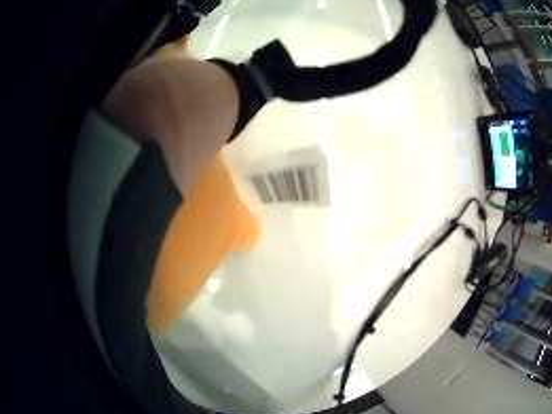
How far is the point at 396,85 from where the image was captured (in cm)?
10.5

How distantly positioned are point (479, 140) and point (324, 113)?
0.275 m

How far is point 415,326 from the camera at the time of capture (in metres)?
0.155

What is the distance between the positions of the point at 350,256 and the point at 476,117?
312 mm

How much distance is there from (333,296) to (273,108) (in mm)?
155

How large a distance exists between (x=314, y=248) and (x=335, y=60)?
15.1 centimetres

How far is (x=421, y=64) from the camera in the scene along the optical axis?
0.100 meters

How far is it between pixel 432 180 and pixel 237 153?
0.597ft

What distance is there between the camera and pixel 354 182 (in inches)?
4.64

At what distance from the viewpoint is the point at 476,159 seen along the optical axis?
12.4 centimetres

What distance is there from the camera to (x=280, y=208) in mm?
118

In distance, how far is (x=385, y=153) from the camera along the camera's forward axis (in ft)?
0.379

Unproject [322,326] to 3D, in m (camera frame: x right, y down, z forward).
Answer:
(0.034, 0.116, 0.138)

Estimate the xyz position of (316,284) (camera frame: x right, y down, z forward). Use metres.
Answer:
(0.029, 0.063, 0.130)

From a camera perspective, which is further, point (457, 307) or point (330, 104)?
point (457, 307)

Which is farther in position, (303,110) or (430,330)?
(430,330)

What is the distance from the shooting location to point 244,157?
0.111 m

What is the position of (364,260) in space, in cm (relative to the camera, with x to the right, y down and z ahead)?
(7.3, 4.8, 13.0)

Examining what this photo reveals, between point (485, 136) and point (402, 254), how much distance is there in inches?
9.90

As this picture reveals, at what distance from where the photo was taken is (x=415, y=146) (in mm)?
116
